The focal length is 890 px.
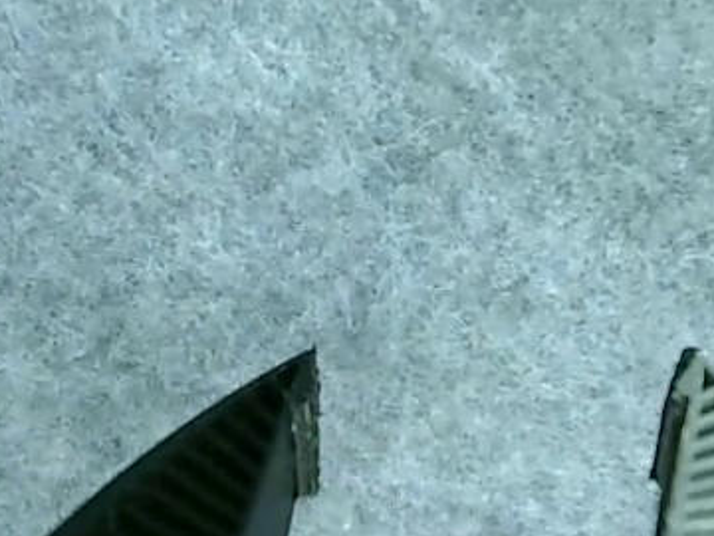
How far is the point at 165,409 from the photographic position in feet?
0.574

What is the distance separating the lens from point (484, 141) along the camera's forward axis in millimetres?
147

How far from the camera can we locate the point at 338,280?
0.160 m

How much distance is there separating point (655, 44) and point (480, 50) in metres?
0.027

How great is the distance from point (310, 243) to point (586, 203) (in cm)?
4.8

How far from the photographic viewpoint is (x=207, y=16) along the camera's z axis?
13.9cm

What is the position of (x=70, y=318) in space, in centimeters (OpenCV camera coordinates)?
(-5.3, 0.9, 16.6)

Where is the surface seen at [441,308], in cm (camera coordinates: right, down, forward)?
(1.5, 0.7, 16.2)

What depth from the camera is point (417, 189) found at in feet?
0.497

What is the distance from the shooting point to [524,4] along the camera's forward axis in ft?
0.448

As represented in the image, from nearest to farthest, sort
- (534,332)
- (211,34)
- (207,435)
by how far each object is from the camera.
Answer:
(207,435)
(211,34)
(534,332)

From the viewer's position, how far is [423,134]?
14.7 centimetres

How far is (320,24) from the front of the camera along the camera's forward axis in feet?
0.457

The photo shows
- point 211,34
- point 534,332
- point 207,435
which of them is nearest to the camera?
point 207,435

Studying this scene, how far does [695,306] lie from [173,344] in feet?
0.314

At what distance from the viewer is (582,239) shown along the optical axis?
155mm

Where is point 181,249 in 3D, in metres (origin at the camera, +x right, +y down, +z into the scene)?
(-0.031, -0.003, 0.158)

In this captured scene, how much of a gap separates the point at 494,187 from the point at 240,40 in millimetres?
48

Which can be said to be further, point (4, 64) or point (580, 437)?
point (580, 437)

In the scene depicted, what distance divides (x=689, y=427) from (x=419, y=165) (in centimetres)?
6.3

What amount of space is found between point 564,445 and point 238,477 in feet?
0.296

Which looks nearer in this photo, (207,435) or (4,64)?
(207,435)
